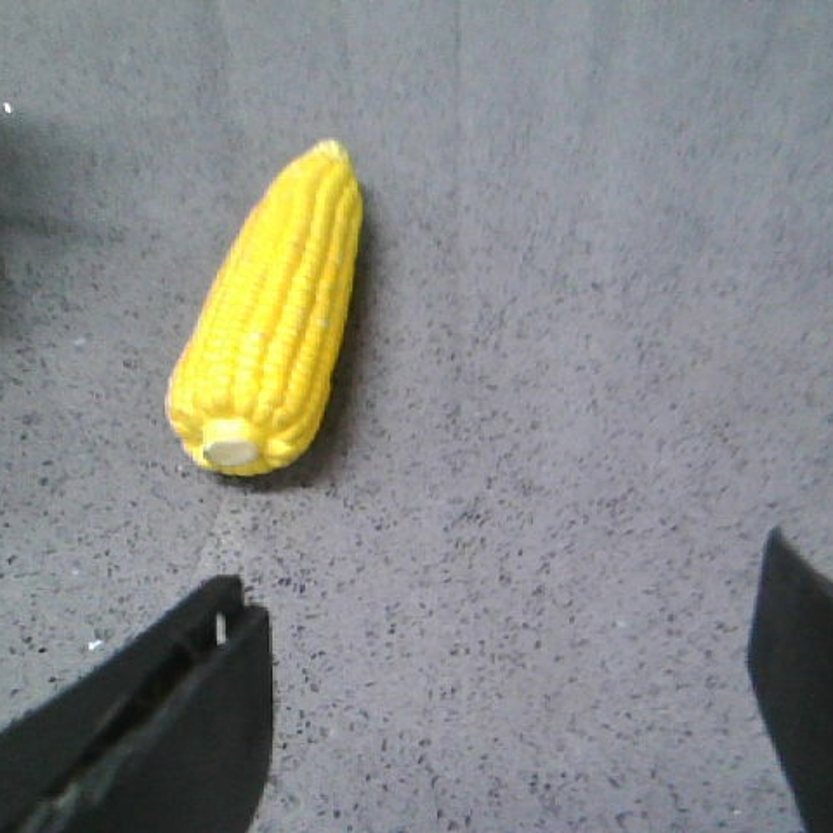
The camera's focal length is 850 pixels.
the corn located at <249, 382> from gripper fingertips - 172 millimeters.
